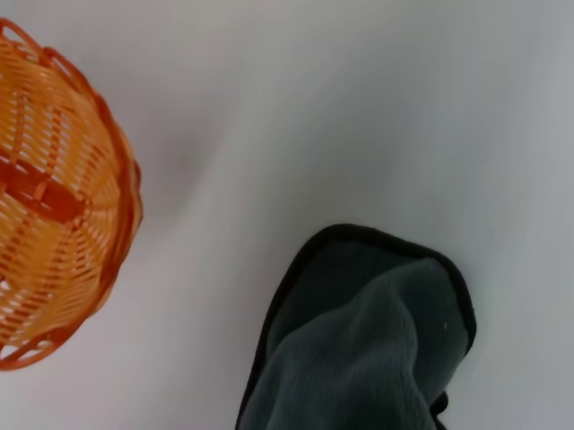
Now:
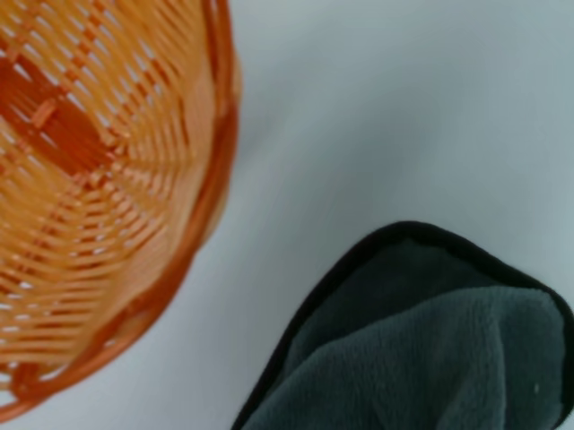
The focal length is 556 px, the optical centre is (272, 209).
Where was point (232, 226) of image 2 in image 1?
[205, 240]
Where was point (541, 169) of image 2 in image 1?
[429, 148]
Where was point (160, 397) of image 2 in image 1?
[179, 378]
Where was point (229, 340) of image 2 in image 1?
[220, 327]
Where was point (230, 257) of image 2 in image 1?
[208, 264]
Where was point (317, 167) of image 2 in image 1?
[259, 182]
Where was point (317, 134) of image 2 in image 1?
[254, 157]
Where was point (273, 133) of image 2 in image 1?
[221, 163]
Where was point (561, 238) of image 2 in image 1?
[455, 198]
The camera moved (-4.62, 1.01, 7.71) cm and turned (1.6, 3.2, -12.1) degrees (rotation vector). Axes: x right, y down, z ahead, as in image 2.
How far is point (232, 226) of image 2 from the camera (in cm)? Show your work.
In image 1: (205, 240)
Lens distortion: small
Without the rotation = (205, 240) rotated by (-1.6, -3.2, 12.1) degrees = (167, 238)
Disparity in x = 167 - 232 = -65 px
Pixels from centre = 167 - 272 = -105 px
Depth = (focal length * move right - pixels from centre * move ahead) / disparity = (556 * (-4.62) - (-105) * 7.71) / (-65) = (-2568.72 - (-809.55)) / (-65) = -1759.17 / (-65) = 27.1 cm
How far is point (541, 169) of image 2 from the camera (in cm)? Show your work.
In image 1: (429, 148)
Lens distortion: small
Without the rotation = (429, 148) rotated by (-1.6, -3.2, 12.1) degrees = (403, 195)
Disparity in x = 403 - 541 = -138 px
Pixels from centre = 403 - 272 = 131 px
Depth = (focal length * move right - pixels from centre * move ahead) / disparity = (556 * (-4.62) - 131 * 7.71) / (-138) = (-2568.72 - 1010.01) / (-138) = -3578.73 / (-138) = 25.9 cm
